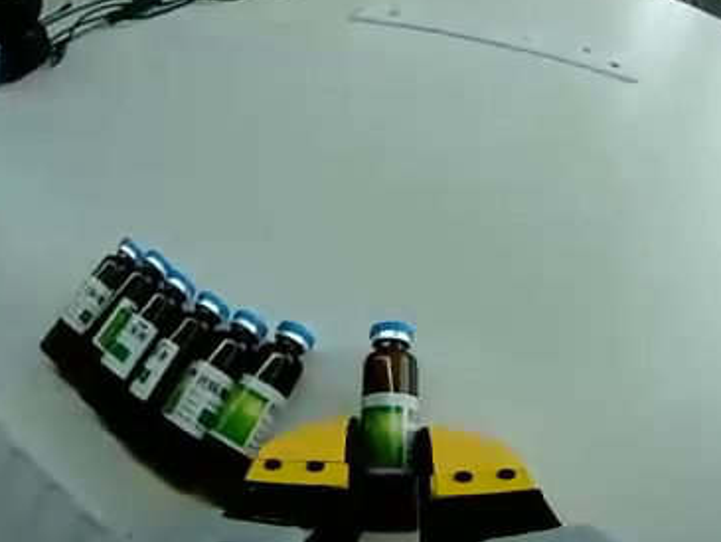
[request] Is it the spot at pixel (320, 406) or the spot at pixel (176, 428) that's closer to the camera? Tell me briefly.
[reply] The spot at pixel (176, 428) is the nearer one.
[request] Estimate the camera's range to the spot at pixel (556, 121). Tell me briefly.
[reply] 24.8cm or so.
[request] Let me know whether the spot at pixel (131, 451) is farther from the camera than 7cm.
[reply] Yes
